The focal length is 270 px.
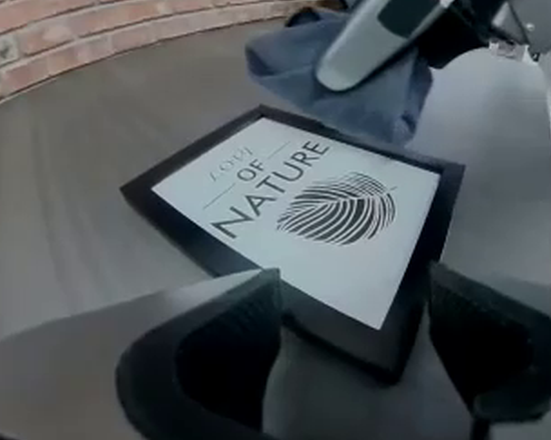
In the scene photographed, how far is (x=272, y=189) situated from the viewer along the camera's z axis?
0.19 meters

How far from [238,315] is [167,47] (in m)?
0.66

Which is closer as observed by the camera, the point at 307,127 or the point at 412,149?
the point at 412,149

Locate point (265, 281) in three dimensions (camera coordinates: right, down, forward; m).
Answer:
(-0.003, 0.020, 0.092)

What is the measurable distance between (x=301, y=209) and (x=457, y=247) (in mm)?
98

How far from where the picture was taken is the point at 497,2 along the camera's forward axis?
8.3cm

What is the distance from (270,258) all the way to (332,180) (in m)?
0.07

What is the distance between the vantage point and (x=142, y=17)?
0.53 meters

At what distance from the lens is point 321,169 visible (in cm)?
19.8

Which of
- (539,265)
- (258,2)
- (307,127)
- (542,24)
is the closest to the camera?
(542,24)

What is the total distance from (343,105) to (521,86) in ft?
1.24

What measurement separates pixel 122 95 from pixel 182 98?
113 mm

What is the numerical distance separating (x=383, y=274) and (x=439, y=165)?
0.10 metres

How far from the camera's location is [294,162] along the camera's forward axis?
0.681 ft

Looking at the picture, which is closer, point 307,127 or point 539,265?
point 539,265

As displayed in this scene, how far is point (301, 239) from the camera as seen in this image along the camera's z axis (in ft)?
0.52

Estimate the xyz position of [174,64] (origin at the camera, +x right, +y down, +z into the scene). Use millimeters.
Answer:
(-196, -266, 448)

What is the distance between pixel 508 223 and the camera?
0.468 feet

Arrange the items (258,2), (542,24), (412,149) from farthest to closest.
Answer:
(258,2) → (412,149) → (542,24)

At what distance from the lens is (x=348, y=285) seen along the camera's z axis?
137mm

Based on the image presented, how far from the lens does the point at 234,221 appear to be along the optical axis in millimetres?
175

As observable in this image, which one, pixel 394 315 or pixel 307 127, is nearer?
pixel 394 315

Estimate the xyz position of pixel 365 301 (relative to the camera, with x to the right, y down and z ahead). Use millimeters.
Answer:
(41, 40, 129)
